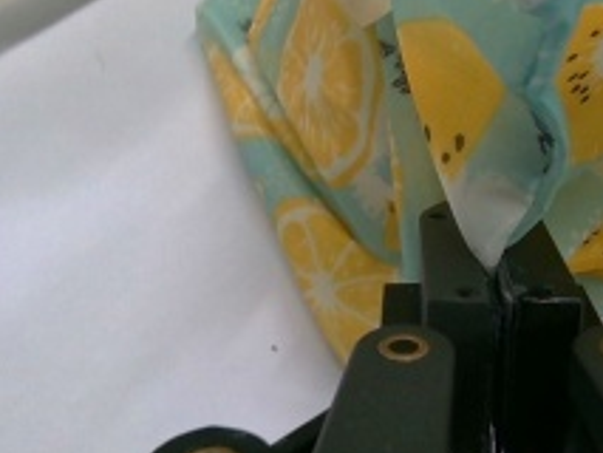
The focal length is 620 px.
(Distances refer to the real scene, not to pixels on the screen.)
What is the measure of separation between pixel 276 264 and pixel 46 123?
0.243ft

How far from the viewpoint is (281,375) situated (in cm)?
16.7

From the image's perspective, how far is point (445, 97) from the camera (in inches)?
3.53

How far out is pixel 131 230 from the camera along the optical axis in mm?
176

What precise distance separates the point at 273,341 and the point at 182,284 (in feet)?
0.093

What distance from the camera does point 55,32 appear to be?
20.1 centimetres

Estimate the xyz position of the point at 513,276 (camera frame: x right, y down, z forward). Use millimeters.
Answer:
(30, 7, 84)

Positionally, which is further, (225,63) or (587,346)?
(225,63)

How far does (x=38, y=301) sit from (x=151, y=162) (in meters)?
0.050

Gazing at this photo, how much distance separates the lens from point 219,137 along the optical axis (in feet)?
0.648

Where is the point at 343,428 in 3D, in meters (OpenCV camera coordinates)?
(0.004, 0.020, 0.060)

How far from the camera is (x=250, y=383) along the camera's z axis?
6.46 inches

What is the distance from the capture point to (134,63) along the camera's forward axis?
204mm

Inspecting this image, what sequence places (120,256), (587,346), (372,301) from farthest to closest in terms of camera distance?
1. (120,256)
2. (372,301)
3. (587,346)

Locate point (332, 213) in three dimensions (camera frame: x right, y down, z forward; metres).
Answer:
(0.009, -0.003, 0.167)

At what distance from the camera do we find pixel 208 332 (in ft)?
0.550

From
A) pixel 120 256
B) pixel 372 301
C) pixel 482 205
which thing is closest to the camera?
pixel 482 205

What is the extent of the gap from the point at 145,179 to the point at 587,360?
5.65 inches

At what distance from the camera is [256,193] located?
19.0cm

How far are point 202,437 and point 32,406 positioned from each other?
0.329ft

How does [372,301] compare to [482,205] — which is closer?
[482,205]

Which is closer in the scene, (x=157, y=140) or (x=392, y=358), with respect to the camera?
(x=392, y=358)

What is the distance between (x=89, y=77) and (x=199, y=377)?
96 mm
